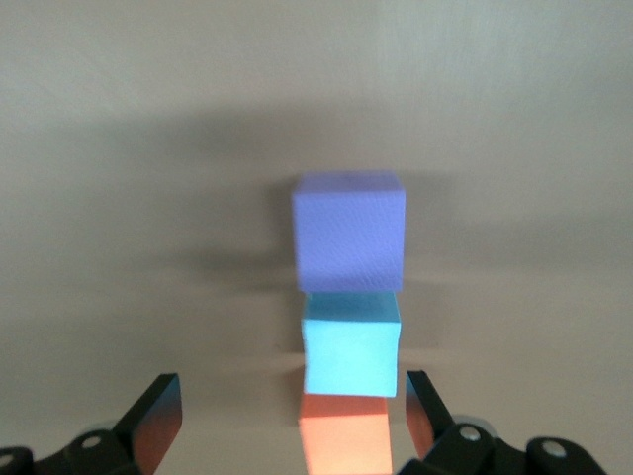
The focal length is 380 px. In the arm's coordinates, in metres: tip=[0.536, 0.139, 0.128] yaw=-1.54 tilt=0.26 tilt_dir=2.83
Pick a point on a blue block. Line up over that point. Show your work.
Blue block: pixel (348, 212)
Going straight down, the gripper lands at: (311, 289)
Error right in the image ≈ 0.023 m
Error up in the image ≈ 0.050 m
Image right, in the arm's axes = (cos(yaw), sin(yaw)) = (cos(-1.54), sin(-1.54)) = (0.031, -1.000)
Image up, in the arm's axes = (-sin(yaw), cos(yaw)) = (1.000, 0.031)
Move = error right × image right + error up × image up = 0.023 × (0.031, -1.000) + 0.050 × (1.000, 0.031) = (0.051, -0.021) m
Target = tip + move = (0.536, 0.139) + (0.051, -0.021) = (0.587, 0.118) m
Length of the move = √(0.051² + (-0.021)²) = 0.055 m
Already lined up (within 0.02 m)? 0.055 ≥ 0.02, so no
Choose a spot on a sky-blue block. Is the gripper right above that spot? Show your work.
Sky-blue block: pixel (350, 329)
Going straight down, the gripper lands at: (311, 289)
Error right in the image ≈ 0.025 m
Error up in the image ≈ -0.016 m
Image right, in the arm's axes = (cos(yaw), sin(yaw)) = (cos(-1.54), sin(-1.54)) = (0.031, -1.000)
Image up, in the arm's axes = (-sin(yaw), cos(yaw)) = (1.000, 0.031)
Move = error right × image right + error up × image up = 0.025 × (0.031, -1.000) + (-0.016) × (1.000, 0.031) = (-0.015, -0.025) m
Target = tip + move = (0.536, 0.139) + (-0.015, -0.025) = (0.521, 0.114) m
Length of the move = √((-0.015)² + (-0.025)²) = 0.029 m
Lined up (within 0.02 m)? 0.029 ≥ 0.02, so no
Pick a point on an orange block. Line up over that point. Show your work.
Orange block: pixel (343, 429)
Going straight down, the gripper lands at: (311, 289)
Error right in the image ≈ 0.021 m
Error up in the image ≈ -0.117 m
Image right, in the arm's axes = (cos(yaw), sin(yaw)) = (cos(-1.54), sin(-1.54)) = (0.031, -1.000)
Image up, in the arm's axes = (-sin(yaw), cos(yaw)) = (1.000, 0.031)
Move = error right × image right + error up × image up = 0.021 × (0.031, -1.000) + (-0.117) × (1.000, 0.031) = (-0.116, -0.025) m
Target = tip + move = (0.536, 0.139) + (-0.116, -0.025) = (0.420, 0.114) m
Length of the move = √((-0.116)² + (-0.025)²) = 0.119 m
Already lined up (within 0.02 m)? 0.119 ≥ 0.02, so no
